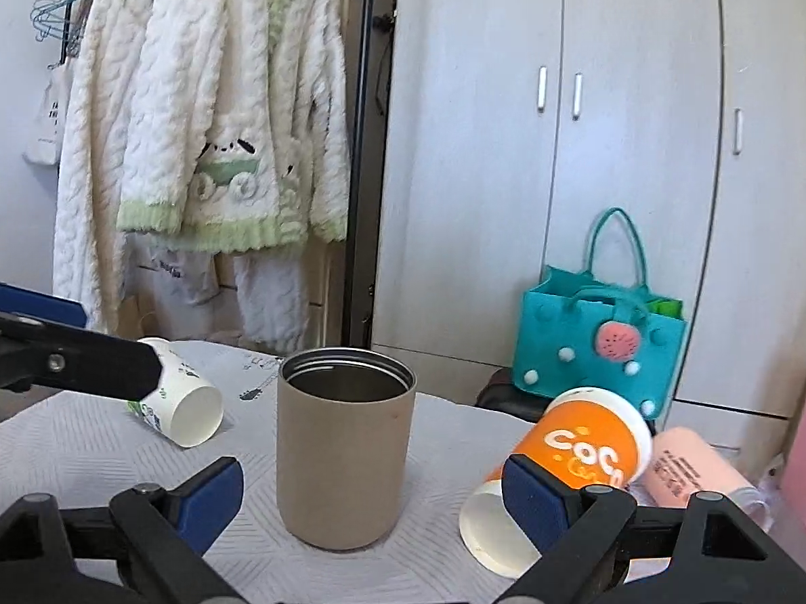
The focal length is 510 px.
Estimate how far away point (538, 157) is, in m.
0.903
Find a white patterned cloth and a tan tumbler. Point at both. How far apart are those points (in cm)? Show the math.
White patterned cloth: at (80, 448), depth ≈ 33.8 cm
Tan tumbler: at (351, 442), depth ≈ 24.6 cm
Difference in the image plane ≈ 21.5 cm
Depth difference = 33.8 - 24.6 = 9.2 cm
Total distance = √(difference in the image plane² + depth difference²) = √(21.5² + 9.2²) = 23.4 cm
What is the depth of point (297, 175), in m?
0.933
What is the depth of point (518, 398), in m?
0.879
